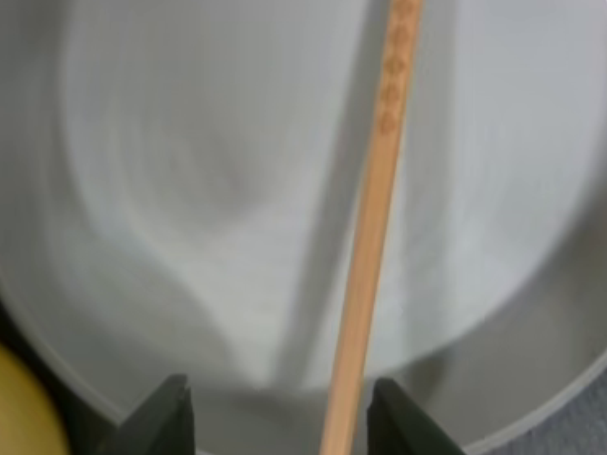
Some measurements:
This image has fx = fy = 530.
Input: Measure how far the wooden chopstick is from the gripper's fingertips. (in cm) Roughly is fine.
Output: About 5 centimetres
Input: Would the pale round plate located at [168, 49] remain out ahead of the end effector after it moves 6.6 centimetres forward? Yes or no?
Output: Yes
Input: Is the pale round plate leftward or rightward of the gripper?
Output: Left
Input: Report the pale round plate's offset above or below the gripper's aim line in the gripper's own frame. (in cm) Roughly is fine.
Output: 5 centimetres up
